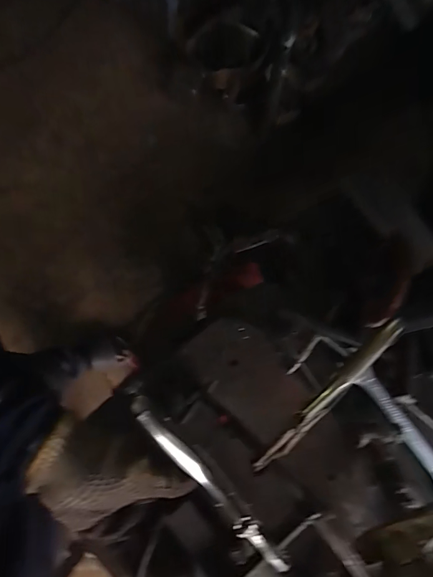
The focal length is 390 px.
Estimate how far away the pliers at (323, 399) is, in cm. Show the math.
Edges: (400, 318), (261, 470)
Real span parallel to the image plane ≈ 17.0 cm
Span in the image = √((400 - 261)² + (470 - 318)²) = 206 px
Distance from the camera = focal length · real span / span in the image = 390 · 17.0 / 206 = 32.2 cm
